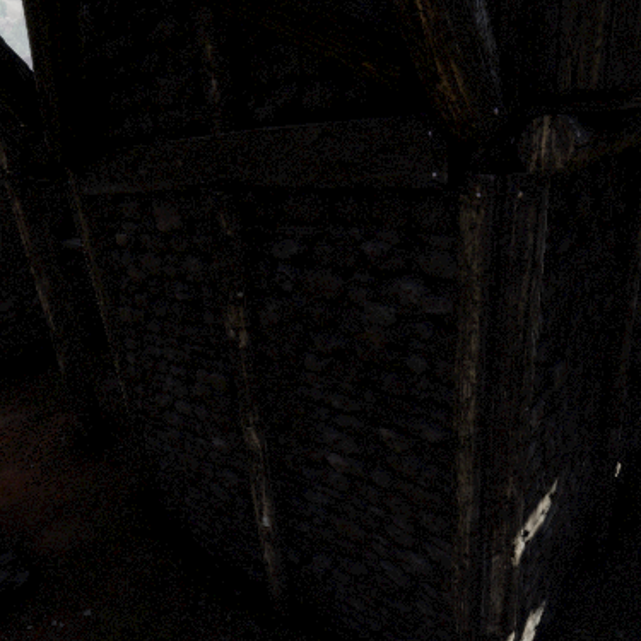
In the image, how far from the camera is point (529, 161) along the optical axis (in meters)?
3.23

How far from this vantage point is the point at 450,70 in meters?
3.03

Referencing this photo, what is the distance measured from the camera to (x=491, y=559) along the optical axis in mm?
4111

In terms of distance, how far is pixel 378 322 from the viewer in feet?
13.6

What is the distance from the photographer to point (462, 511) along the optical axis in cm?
409

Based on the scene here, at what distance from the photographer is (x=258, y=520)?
19.4 feet

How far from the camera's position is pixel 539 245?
11.4 ft

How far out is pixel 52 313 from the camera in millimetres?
8565
